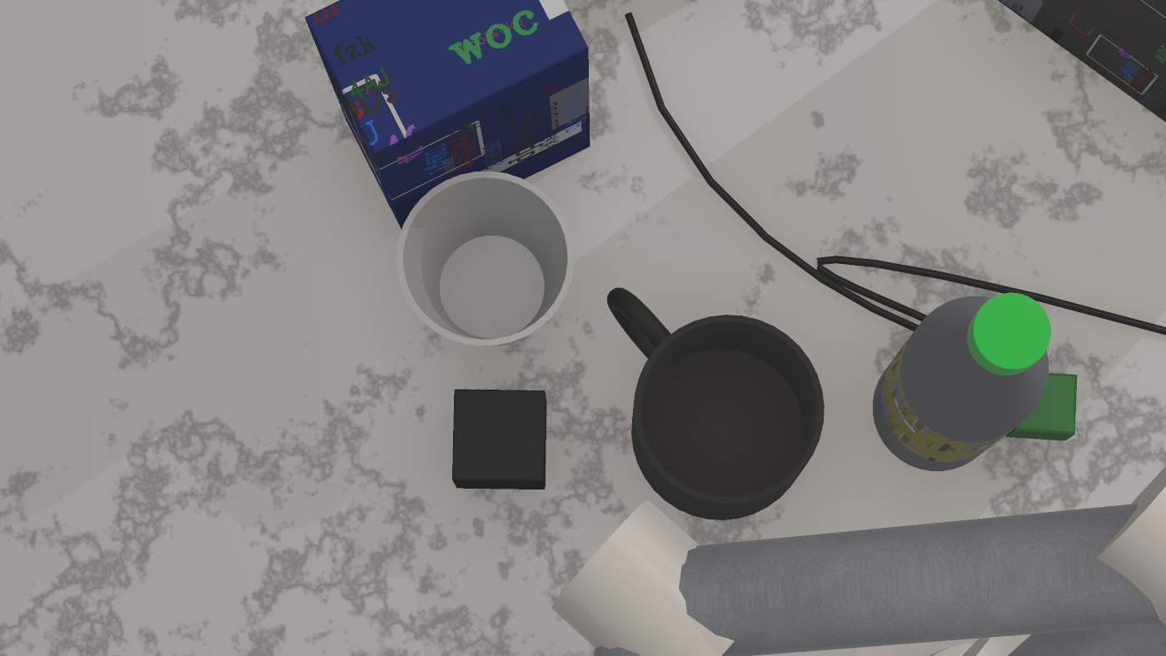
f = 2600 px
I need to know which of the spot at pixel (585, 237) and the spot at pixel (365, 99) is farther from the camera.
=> spot at pixel (585, 237)
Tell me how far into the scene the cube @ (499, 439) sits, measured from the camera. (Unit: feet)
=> 3.9
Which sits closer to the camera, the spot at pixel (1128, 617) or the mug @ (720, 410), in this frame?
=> spot at pixel (1128, 617)
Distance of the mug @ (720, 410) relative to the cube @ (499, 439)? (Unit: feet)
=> 0.4
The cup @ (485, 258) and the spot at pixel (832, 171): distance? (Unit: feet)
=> 0.6
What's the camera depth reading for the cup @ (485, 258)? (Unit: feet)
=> 4.1
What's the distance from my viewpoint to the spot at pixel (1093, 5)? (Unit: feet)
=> 3.9
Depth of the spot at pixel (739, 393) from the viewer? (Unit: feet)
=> 4.0
